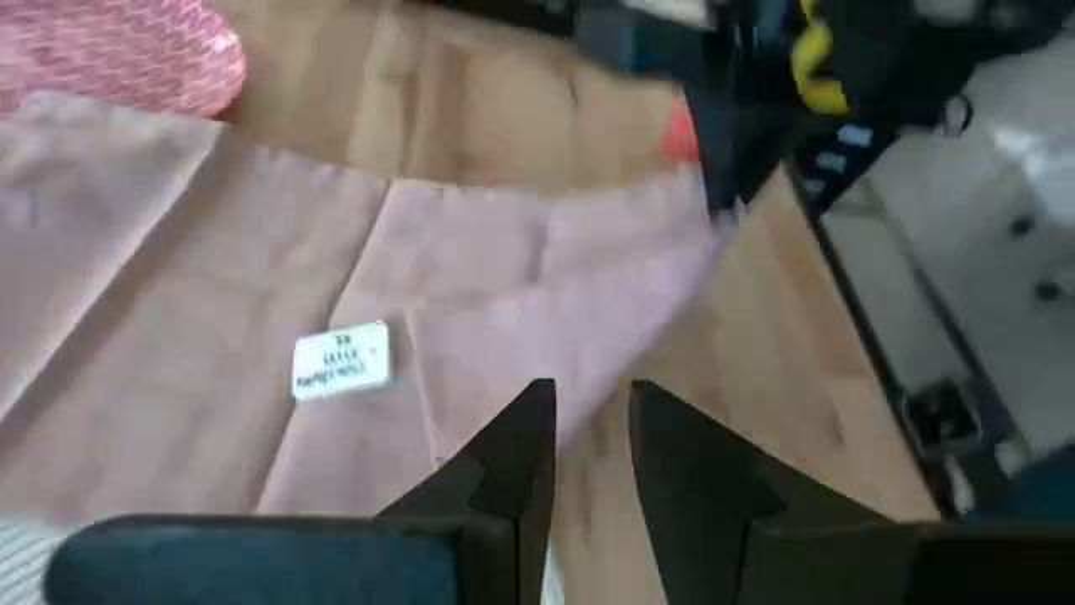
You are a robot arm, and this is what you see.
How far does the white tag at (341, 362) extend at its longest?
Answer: The physical length of the white tag at (341, 362) comes to roughly 4.8 centimetres.
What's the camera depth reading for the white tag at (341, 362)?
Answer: The white tag at (341, 362) has a depth from the camera of 28.0 centimetres.
